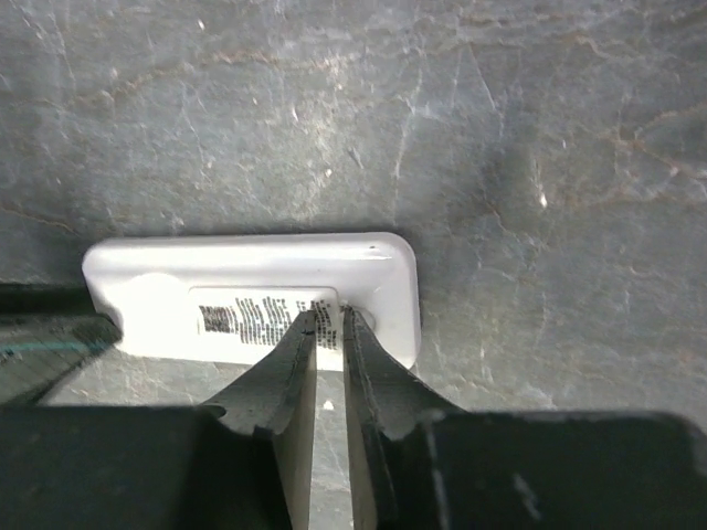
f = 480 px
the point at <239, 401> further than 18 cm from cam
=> No
